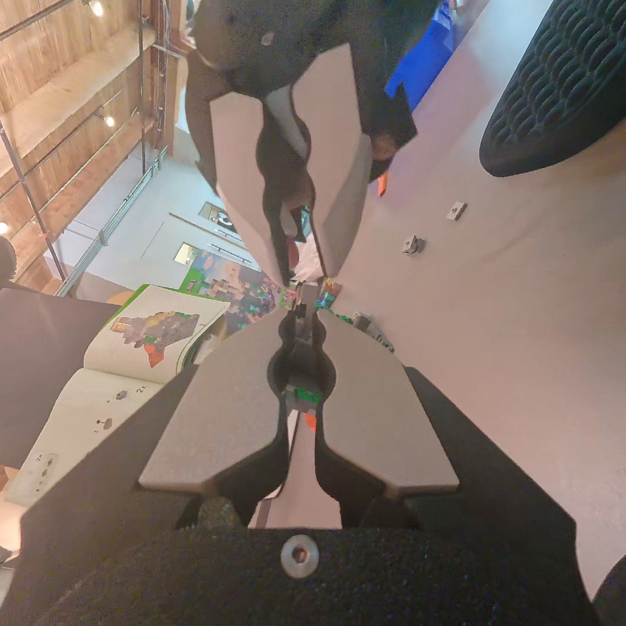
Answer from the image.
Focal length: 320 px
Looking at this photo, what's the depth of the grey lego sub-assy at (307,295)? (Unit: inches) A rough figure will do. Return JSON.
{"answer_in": 5}
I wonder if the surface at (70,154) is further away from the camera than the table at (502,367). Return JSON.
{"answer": true}
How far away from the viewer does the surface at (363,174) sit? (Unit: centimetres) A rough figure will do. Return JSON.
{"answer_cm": 13}
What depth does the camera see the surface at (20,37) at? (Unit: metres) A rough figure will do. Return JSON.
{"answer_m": 3.05}
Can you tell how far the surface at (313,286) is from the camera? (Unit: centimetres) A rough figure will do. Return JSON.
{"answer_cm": 14}
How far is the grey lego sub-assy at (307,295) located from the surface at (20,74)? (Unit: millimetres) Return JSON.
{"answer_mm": 4690}
